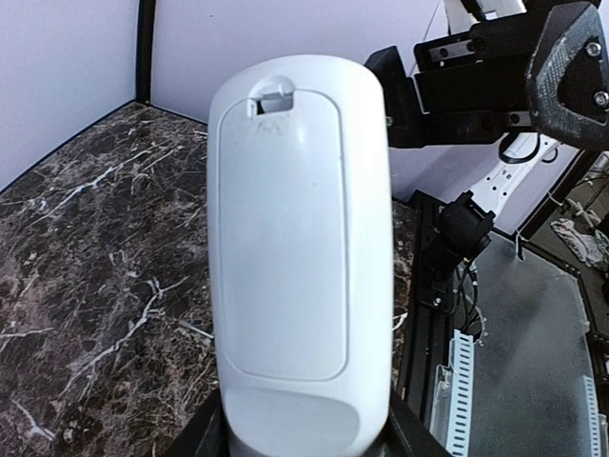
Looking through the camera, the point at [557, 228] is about 2372 mm away.
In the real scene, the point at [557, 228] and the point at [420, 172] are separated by 2737 mm, point to point.
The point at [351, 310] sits 63 mm from the camera.
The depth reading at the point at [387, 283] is 68 mm.
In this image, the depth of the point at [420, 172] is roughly 688 mm.
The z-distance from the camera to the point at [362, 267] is 64 mm.
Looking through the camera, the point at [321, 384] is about 63 mm away.
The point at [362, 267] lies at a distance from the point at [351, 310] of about 9 mm.
